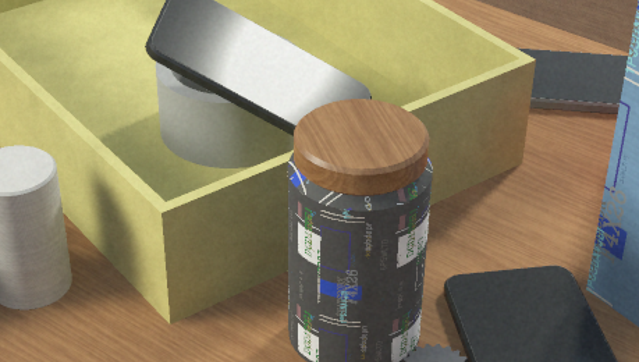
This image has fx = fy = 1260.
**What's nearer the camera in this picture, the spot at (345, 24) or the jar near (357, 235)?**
the jar near (357, 235)

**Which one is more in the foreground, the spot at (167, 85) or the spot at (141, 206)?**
the spot at (141, 206)

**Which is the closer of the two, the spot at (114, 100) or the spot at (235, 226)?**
the spot at (235, 226)

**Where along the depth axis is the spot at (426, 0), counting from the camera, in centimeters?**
about 81.6 centimeters

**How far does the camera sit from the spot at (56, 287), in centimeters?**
about 67.9 centimeters

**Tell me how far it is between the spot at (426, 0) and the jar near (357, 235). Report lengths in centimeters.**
about 28.0 centimeters

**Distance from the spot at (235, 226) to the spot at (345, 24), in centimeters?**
about 27.4 centimeters

